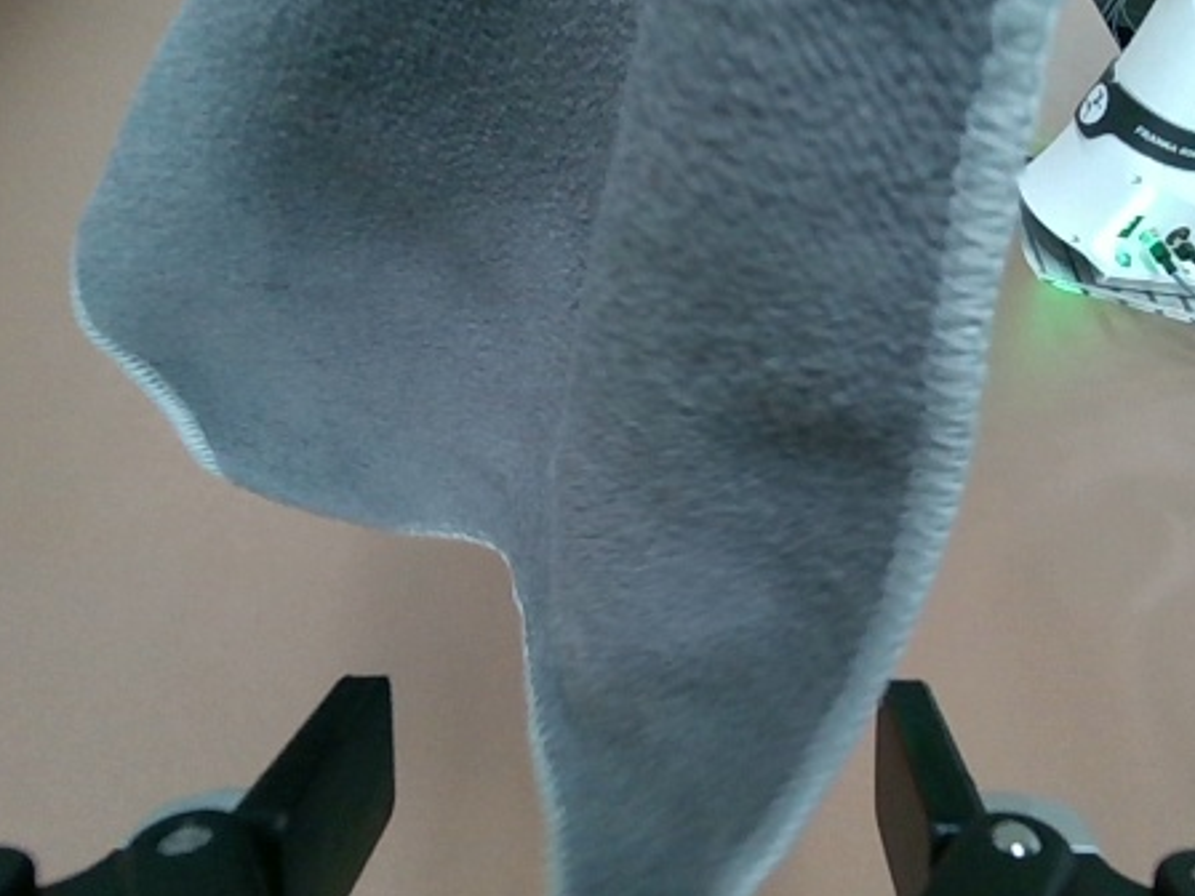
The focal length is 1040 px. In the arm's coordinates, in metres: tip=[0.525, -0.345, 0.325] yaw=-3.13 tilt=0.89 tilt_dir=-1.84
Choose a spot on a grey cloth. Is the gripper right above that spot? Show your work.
Grey cloth: at (641, 209)
Going straight down, the gripper lands at: (636, 717)
Error right in the picture ≈ -0.023 m
Error up in the picture ≈ 0.018 m
Picture right, in the arm's axes = (cos(yaw), sin(yaw)) = (cos(-3.13), sin(-3.13)) = (-1.000, -0.012)
Picture up, in the arm's axes = (-sin(yaw), cos(yaw)) = (0.012, -1.000)
Move = error right * picture right + error up * picture up = -0.023 * (-1.000, -0.012) + 0.018 * (0.012, -1.000) = (0.023, -0.018) m
Goal = tip + move = (0.525, -0.345) + (0.023, -0.018) = (0.548, -0.363) m
Distance to move = sqrt(0.023^2 + (-0.018)^2) = 0.029 m
Lined up (within 0.02 m)? 0.029 >= 0.02, so no
